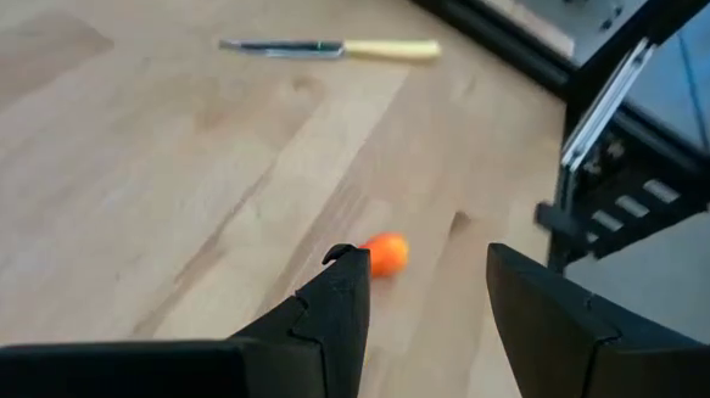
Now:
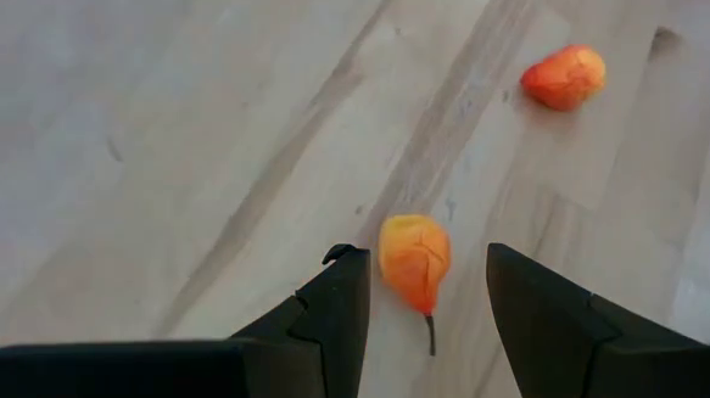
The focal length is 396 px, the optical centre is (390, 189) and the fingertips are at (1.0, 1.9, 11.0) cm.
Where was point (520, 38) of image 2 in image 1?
[355, 220]
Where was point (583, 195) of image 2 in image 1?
[396, 344]
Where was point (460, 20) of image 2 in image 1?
[310, 205]
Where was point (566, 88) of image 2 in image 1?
[381, 264]
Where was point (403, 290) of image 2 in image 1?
out of view
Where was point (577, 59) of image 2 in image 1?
[389, 243]
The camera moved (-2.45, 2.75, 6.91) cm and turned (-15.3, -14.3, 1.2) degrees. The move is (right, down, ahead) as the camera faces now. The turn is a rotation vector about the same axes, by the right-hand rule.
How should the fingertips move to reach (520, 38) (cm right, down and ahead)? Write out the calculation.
Same point in image 1: (355, 220)
Lens distortion: small
With the camera's turn undone = (355, 220) rotated by (15.3, 14.3, -1.2) degrees = (455, 112)
Disparity in y = 112 - 38 = 74 px
Pixels from centre = 112 - 189 = -77 px
Depth = (focal length * move down - pixels from centre * move ahead) / disparity = (396 * 2.75 - (-77) * 6.91) / 74 = (1089 - (-532.07)) / 74 = 1621.07 / 74 = 21.9 cm
Right of the camera = (x - centre x) * depth / focal length = (520 - 390) * 21.9 / 396 = 7.2 cm
Down from the camera = (y - centre y) * depth / focal length = (38 - 189) * 21.9 / 396 = -8.4 cm
From the fingertips = (right, down, depth) - fingertips = (7.2, -8.4, 21.9) - (1.0, 1.9, 11.0) = (6.2, -10.3, 10.9) cm
Between the fingers? no
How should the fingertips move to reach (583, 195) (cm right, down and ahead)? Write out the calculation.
Same point in image 1: (396, 344)
Lens distortion: small
With the camera's turn undone = (396, 344) rotated by (15.3, 14.3, -1.2) degrees = (496, 233)
Disparity in x = 496 - 583 = -87 px
Pixels from centre = 496 - 390 = 106 px
Depth = (focal length * move right - pixels from centre * move ahead) / disparity = (396 * (-2.45) - 106 * 6.91) / (-87) = (-970.2 - 732.46) / (-87) = -1702.66 / (-87) = 19.6 cm
Right of the camera = (x - centre x) * depth / focal length = (583 - 390) * 19.6 / 396 = 9.6 cm
Down from the camera = (y - centre y) * depth / focal length = (195 - 189) * 19.6 / 396 = 0.3 cm
From the fingertips = (right, down, depth) - fingertips = (9.6, 0.3, 19.6) - (1.0, 1.9, 11.0) = (8.6, -1.6, 8.6) cm
Between the fingers? no
